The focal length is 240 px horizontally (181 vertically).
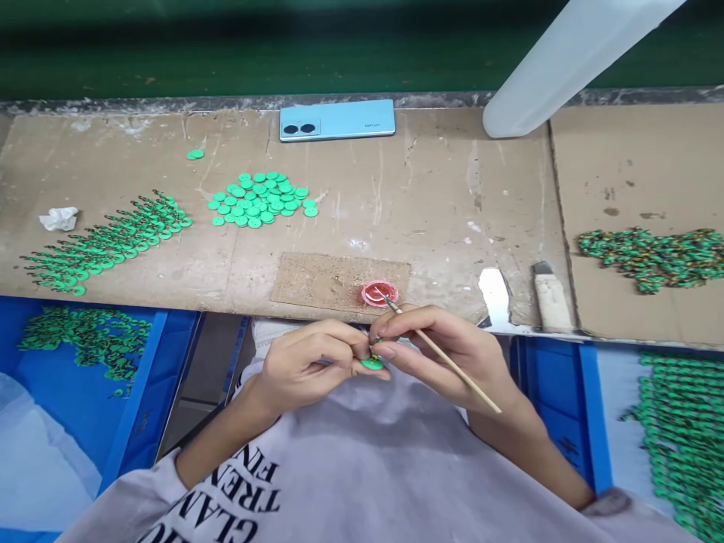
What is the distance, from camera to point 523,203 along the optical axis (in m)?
0.358

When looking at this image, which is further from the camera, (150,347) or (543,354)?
(543,354)

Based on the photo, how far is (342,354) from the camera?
0.168 metres

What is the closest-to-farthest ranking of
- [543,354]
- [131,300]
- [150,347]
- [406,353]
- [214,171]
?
[406,353]
[131,300]
[214,171]
[150,347]
[543,354]

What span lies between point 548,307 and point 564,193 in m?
0.191

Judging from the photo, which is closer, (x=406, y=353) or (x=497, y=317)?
(x=406, y=353)

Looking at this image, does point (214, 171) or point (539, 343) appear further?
point (539, 343)

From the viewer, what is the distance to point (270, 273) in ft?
0.951

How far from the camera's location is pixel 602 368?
453 millimetres

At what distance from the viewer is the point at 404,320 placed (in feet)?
0.597

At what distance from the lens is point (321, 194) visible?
32.2 cm

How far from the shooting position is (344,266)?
0.998 ft

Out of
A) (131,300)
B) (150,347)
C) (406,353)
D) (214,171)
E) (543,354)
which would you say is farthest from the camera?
(543,354)

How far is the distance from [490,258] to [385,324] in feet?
0.693

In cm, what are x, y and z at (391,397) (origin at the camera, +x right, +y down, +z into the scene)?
(3.5, 22.4, 33.9)

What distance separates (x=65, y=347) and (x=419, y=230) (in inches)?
30.95

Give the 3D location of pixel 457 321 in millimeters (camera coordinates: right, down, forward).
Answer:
(62, 45, 183)

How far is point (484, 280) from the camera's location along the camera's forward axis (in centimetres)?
33.0

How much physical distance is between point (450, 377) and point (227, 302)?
25.0 cm

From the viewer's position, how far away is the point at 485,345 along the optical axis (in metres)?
0.184

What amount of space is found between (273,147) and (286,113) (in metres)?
0.067

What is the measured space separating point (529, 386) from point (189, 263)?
26.33 inches

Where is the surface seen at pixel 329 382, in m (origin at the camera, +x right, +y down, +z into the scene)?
(-0.026, 0.115, 0.185)
